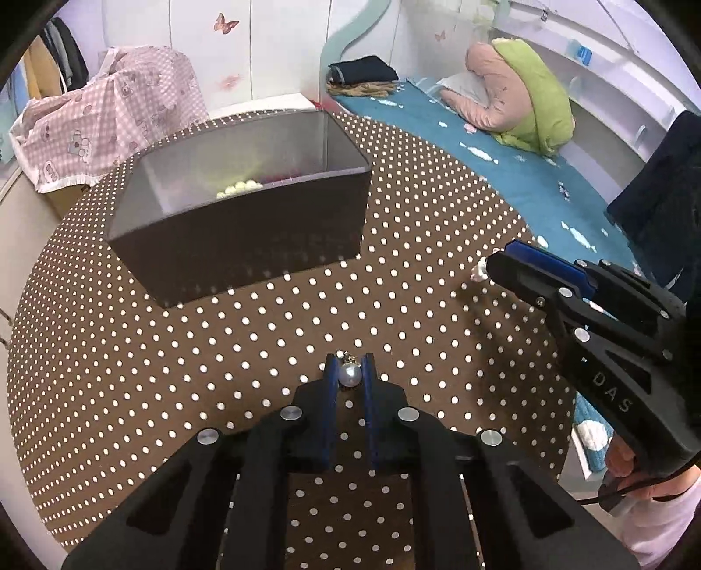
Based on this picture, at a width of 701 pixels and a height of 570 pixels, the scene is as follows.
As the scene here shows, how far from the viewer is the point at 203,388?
0.125 meters

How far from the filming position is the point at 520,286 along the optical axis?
114 mm

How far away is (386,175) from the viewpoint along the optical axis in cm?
23.2

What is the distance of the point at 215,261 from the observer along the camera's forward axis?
5.25 inches

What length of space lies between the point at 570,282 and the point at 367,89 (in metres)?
1.348

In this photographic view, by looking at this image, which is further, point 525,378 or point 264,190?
point 525,378

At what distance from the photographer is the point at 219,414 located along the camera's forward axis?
0.391 ft

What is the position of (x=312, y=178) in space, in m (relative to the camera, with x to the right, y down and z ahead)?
(-0.018, -0.053, 0.115)

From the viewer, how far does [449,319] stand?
15.9cm

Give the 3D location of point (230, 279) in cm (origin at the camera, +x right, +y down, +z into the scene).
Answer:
(-7.3, -0.9, 15.0)

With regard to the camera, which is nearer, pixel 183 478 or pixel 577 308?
pixel 183 478

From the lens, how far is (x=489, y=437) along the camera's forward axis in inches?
2.54

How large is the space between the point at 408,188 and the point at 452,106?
1.326 metres

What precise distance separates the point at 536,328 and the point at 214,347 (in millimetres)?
210

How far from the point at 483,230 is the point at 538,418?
0.503ft

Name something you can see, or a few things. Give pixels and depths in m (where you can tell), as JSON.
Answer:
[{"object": "pink checked cloth", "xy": [110, 127]}, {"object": "dark open box", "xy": [246, 246], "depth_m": 0.133}, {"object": "pearl earring", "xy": [351, 375], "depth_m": 0.121}, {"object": "brown polka-dot cloth", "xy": [132, 351], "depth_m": 0.128}]

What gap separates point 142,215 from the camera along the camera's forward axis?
0.432ft

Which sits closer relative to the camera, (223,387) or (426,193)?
(223,387)
